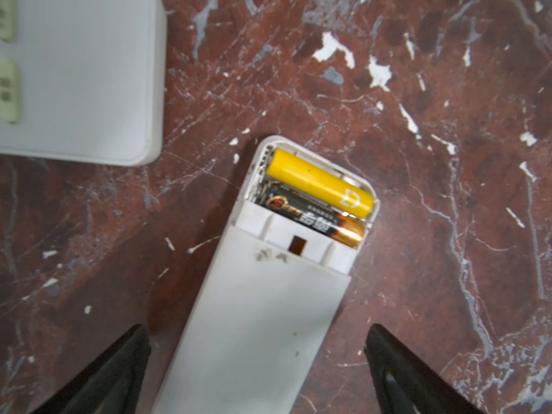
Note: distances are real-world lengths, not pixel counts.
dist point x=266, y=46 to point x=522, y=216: 146 millimetres
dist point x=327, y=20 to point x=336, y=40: 7 millimetres
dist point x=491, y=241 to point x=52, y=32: 193 millimetres
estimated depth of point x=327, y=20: 92 millimetres
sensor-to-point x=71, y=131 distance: 65 millimetres
